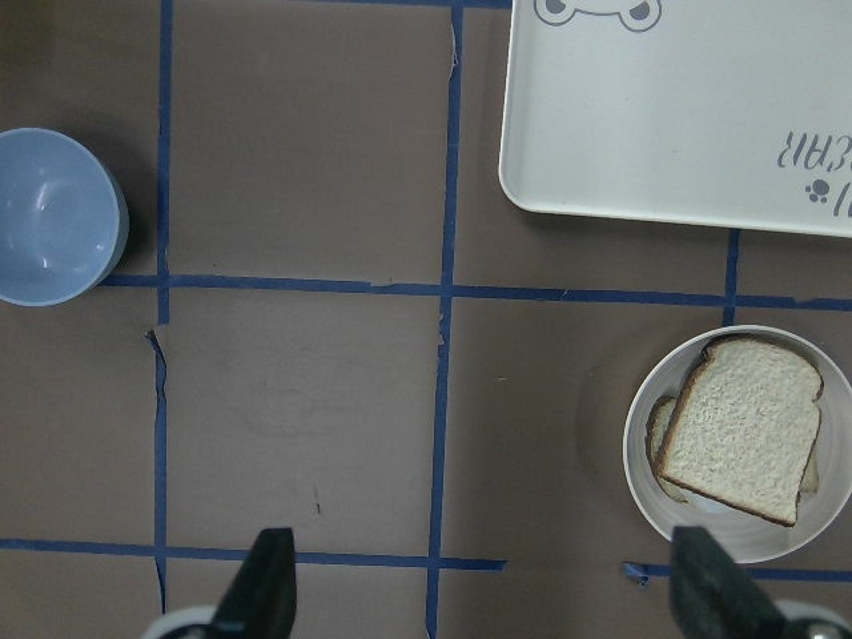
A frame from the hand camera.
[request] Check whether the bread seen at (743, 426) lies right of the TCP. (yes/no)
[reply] yes
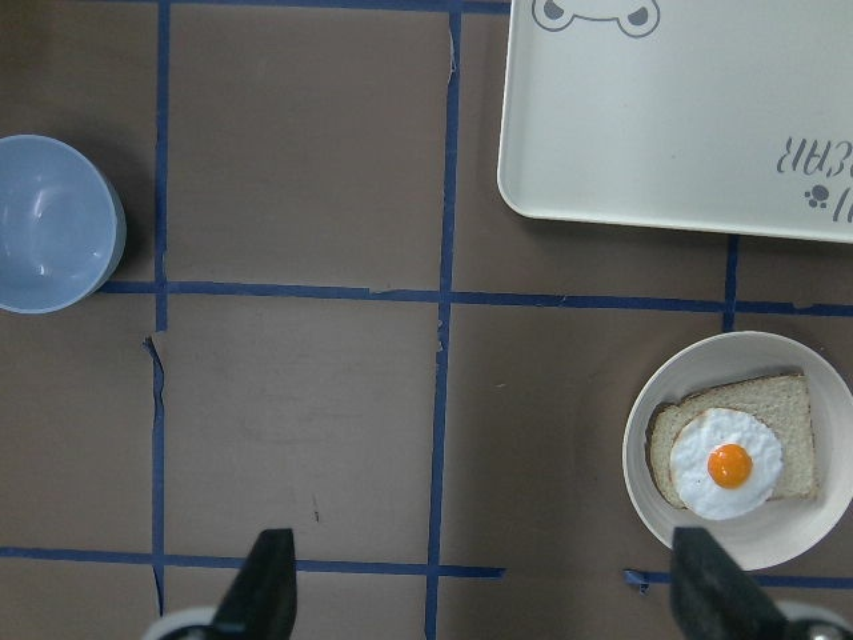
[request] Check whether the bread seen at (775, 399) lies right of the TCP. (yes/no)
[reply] yes
